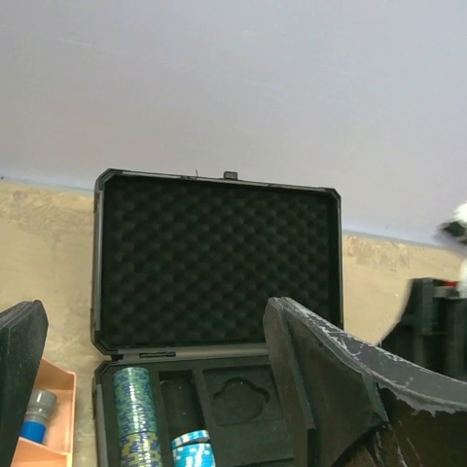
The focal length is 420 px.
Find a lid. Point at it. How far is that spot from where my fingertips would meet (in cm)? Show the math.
Where the fingertips would meet: at (156, 308), depth ~ 14.8 cm
Lid: at (213, 243), depth ~ 53.0 cm
Ahead = object depth - fingertip depth = 53.0 - 14.8 = 38.2 cm
Right of the fingertips ~ 5.2 cm
Down from the fingertips ~ -1.7 cm
Distance = sqrt(ahead**2 + right**2 + down**2) = sqrt(38.2**2 + 5.2**2 + (-1.7)**2) = 38.6 cm
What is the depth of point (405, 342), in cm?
35.4
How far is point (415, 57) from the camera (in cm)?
61.9
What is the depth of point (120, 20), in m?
0.556
